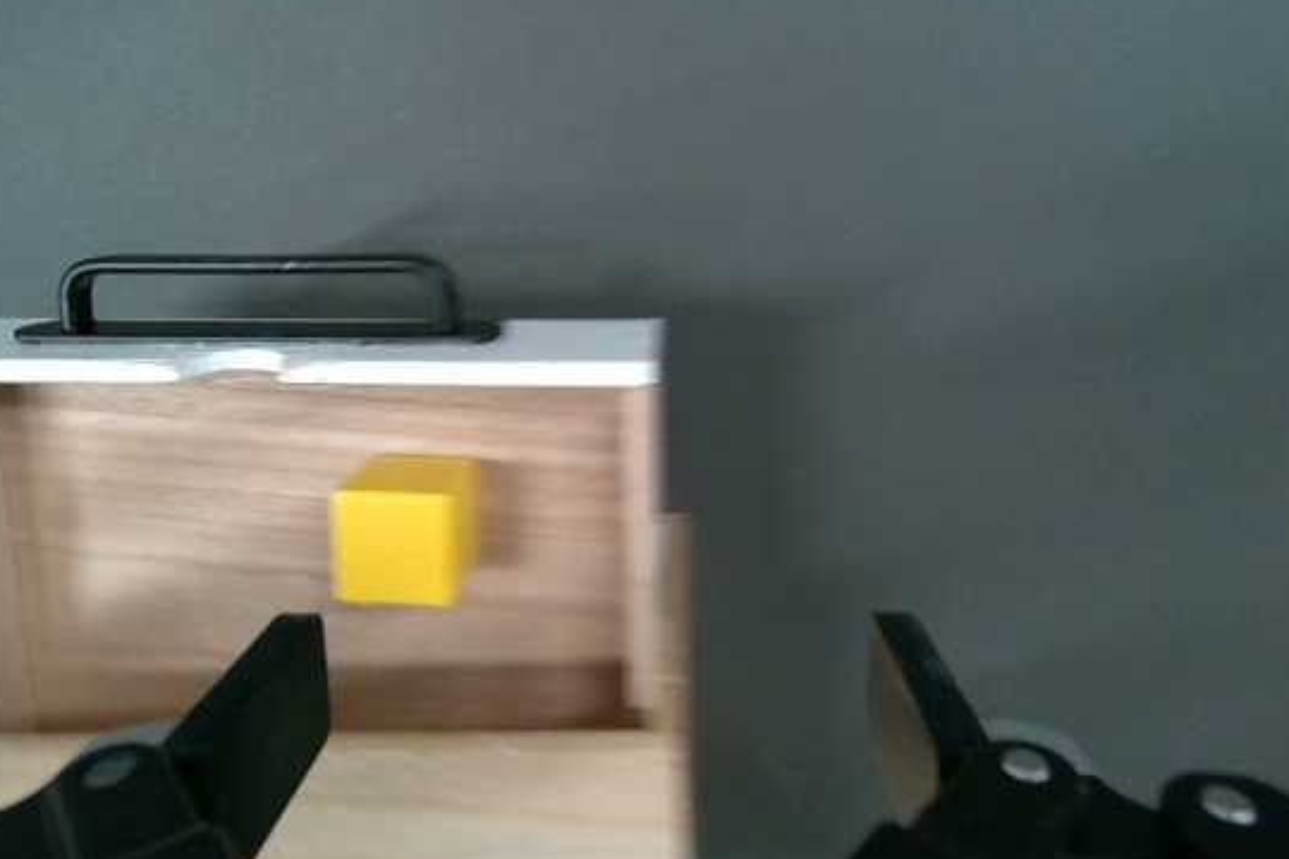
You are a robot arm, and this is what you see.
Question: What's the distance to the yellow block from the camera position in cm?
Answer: 36.1 centimeters

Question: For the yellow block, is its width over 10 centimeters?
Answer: no

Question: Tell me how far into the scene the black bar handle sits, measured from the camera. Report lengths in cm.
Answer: 35.9 centimeters

